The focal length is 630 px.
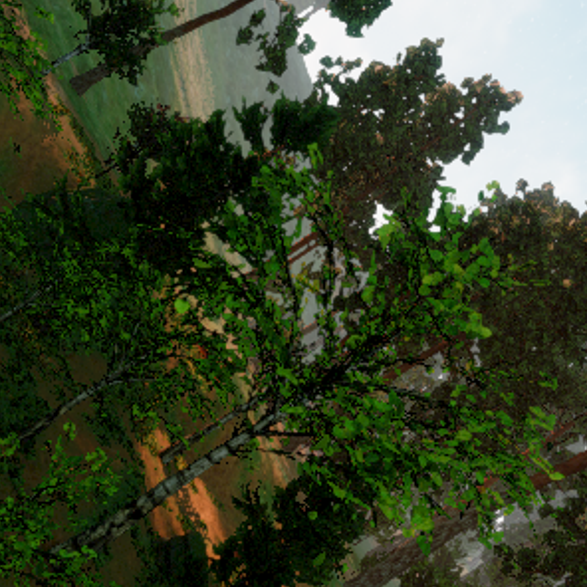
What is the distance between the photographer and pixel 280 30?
40.8 metres

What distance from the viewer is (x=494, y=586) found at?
2634 inches

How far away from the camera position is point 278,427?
5340 cm

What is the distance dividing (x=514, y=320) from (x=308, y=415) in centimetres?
4293

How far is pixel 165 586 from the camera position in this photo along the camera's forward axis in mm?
21111

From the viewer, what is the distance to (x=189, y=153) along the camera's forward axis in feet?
79.5

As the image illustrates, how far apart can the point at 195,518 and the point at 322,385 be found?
16.0 meters

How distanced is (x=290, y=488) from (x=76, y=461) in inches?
888

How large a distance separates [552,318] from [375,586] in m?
27.5

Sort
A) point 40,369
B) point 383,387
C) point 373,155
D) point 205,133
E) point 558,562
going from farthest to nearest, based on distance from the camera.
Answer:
point 373,155
point 558,562
point 205,133
point 40,369
point 383,387

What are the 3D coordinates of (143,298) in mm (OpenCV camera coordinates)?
(-4138, 217, 17531)

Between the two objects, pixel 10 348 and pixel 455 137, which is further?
pixel 455 137

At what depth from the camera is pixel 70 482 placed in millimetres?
6860

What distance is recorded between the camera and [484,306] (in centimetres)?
4415

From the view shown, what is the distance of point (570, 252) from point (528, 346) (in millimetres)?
8332

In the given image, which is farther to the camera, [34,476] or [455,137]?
[455,137]

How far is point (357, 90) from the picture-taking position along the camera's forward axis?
4546cm

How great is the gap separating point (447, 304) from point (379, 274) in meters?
34.0

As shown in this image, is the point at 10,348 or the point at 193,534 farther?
the point at 193,534

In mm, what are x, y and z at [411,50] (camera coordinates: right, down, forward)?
(8541, -17345, 47681)

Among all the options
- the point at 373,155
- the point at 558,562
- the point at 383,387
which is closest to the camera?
the point at 383,387

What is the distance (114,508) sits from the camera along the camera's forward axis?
788 inches

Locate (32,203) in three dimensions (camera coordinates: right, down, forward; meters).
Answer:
(-9.25, -3.09, 22.77)
